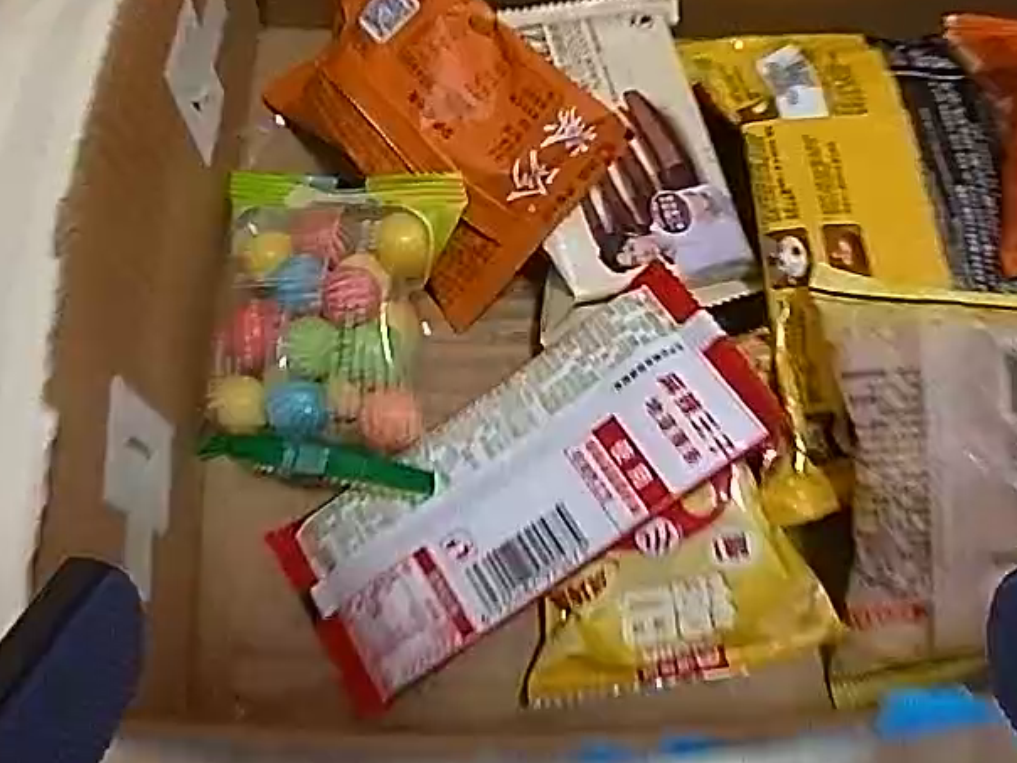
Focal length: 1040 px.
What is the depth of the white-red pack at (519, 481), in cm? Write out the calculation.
True size ≈ 13.0 cm
Edges: (315, 623), (728, 338)
Apparent size = sqrt((728 - 315)^2 + (623 - 338)^2) = 502 px
Depth = focal length * true size / apparent size = 1040 * 13.0 / 502 = 26.9 cm
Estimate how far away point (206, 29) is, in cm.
27.5
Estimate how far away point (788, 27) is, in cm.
34.7
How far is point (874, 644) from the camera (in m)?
0.246
